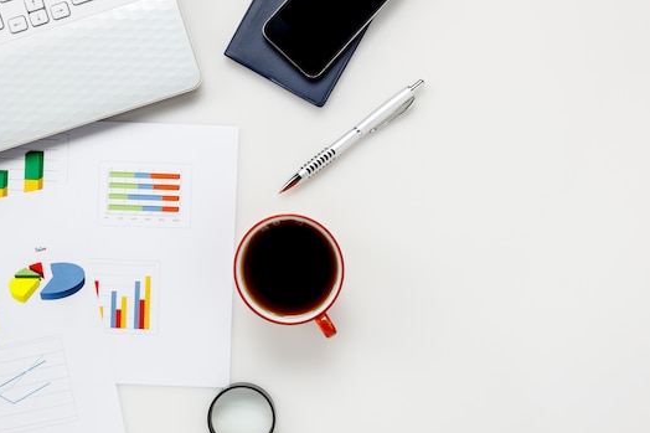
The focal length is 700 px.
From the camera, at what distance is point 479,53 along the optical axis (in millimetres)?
756

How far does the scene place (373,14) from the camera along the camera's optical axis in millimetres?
735

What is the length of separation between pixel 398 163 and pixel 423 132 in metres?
0.04

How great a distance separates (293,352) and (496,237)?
0.25 m

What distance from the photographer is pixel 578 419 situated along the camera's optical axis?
0.76 m

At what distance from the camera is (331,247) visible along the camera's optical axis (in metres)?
0.68

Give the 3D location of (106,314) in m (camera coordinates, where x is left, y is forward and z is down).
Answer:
(0.23, 0.74, 0.10)

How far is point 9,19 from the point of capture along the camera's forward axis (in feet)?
2.28

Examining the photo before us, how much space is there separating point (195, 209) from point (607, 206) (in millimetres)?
445

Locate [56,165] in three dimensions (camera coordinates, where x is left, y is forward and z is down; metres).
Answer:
(0.28, 0.74, -0.05)

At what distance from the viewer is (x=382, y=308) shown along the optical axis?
750 mm

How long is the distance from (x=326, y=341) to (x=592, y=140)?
361mm

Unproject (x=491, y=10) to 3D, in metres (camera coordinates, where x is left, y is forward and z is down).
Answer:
(-0.18, 0.75, -0.22)

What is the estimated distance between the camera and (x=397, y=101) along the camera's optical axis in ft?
2.40

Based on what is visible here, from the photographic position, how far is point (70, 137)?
739 mm

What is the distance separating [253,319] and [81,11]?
14.1 inches

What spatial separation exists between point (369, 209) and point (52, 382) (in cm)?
38

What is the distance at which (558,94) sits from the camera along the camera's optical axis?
76 cm
